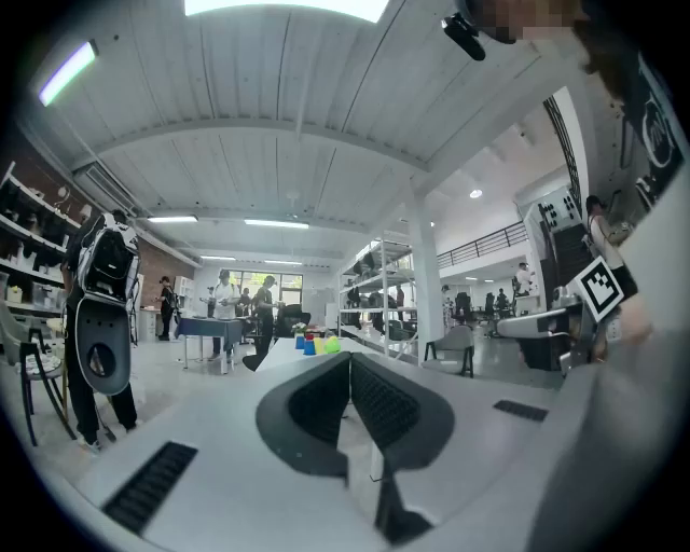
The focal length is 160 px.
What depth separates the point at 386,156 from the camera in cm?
166.2

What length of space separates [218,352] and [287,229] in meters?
3.031

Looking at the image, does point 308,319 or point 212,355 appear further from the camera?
point 212,355

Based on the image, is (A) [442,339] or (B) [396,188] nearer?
(A) [442,339]

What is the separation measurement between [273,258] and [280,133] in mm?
4148

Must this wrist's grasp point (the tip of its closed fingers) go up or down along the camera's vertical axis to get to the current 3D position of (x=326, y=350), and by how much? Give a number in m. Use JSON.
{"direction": "down", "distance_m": 0.385}

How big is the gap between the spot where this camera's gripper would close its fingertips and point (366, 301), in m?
2.746

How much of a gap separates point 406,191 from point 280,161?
187.5cm

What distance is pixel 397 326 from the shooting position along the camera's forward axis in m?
1.985

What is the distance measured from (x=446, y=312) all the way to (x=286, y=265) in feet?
17.771

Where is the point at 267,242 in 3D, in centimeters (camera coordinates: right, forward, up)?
(-223.8, 430.1, 92.3)

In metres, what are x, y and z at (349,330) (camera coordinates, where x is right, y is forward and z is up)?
(0.051, 2.901, -1.029)

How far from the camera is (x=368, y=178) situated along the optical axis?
7.449 feet

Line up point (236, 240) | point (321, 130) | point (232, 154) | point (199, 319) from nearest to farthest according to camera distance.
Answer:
point (321, 130) < point (232, 154) < point (199, 319) < point (236, 240)

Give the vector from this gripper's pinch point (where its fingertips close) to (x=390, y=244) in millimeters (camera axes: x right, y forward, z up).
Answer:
(572, 1991, 458)

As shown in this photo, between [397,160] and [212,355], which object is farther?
[212,355]

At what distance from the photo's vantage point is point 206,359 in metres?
2.186

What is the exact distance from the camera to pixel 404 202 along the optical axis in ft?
7.554

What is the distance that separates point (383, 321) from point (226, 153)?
2.952 meters

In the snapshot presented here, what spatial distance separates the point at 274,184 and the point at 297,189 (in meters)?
0.372

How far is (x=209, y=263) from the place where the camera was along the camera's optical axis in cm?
444.9

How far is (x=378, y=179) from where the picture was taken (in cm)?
228.5

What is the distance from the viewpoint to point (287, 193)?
7.163ft

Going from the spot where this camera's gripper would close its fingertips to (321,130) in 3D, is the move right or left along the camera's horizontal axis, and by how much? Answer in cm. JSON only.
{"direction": "left", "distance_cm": 27.9}

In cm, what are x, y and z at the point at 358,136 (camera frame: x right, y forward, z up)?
(13.3, 156.0, 161.2)

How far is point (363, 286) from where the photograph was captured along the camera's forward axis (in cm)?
270.2

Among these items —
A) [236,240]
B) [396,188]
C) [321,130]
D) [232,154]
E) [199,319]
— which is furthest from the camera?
[236,240]
